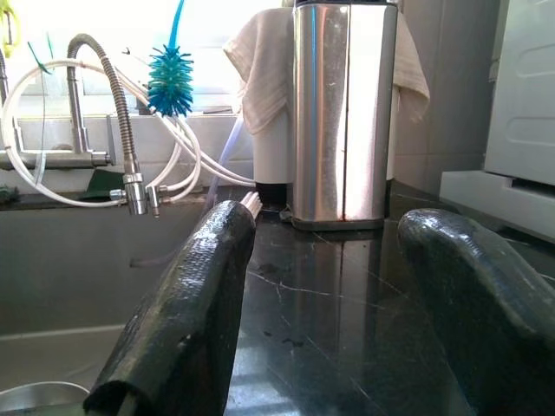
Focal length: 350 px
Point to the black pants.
no black pants in view
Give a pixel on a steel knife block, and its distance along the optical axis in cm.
x=346, y=113, 35.0 cm
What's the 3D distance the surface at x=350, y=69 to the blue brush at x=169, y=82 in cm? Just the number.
21.8
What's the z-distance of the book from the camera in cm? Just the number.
book not visible
